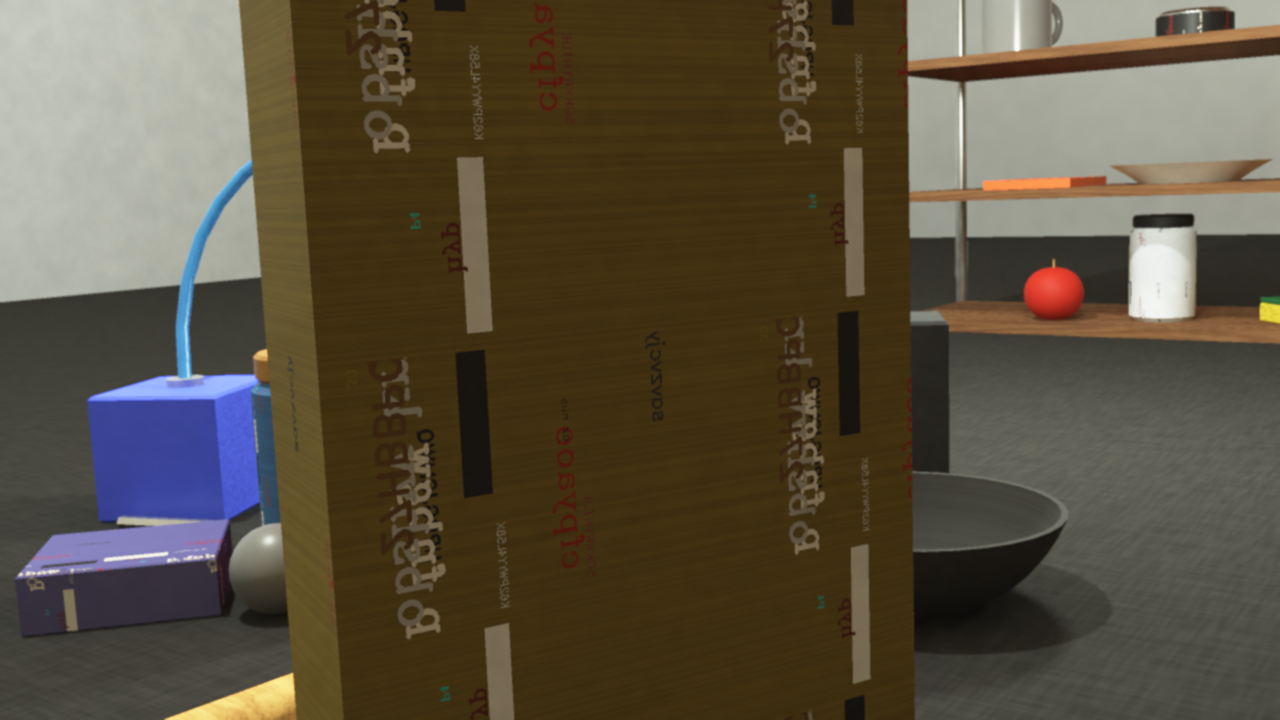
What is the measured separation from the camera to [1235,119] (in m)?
3.498

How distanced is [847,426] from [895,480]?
0.091 feet

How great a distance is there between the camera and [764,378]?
1.229 feet

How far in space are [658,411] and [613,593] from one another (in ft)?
0.174

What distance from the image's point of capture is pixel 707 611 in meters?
0.373

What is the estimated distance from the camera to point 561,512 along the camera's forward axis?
0.345 m

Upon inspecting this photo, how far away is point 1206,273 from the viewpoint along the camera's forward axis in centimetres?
229.2

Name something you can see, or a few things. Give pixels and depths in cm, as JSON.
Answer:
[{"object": "box", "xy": [125, 577], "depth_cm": 59.0}]

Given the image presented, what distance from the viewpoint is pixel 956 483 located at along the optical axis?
64.2 cm

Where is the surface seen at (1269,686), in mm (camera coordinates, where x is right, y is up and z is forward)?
(237, -123, 473)

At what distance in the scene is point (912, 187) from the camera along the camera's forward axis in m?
4.084

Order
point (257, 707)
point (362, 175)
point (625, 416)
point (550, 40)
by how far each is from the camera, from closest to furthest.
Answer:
point (362, 175), point (550, 40), point (625, 416), point (257, 707)

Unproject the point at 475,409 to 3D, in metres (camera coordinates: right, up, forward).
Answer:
(-0.043, -0.013, 0.329)

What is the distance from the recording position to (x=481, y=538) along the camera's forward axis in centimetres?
33.4

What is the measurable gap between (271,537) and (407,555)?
0.947 feet

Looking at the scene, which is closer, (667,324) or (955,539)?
(667,324)

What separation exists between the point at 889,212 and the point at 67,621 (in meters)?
0.430

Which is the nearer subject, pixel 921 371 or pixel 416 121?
pixel 416 121
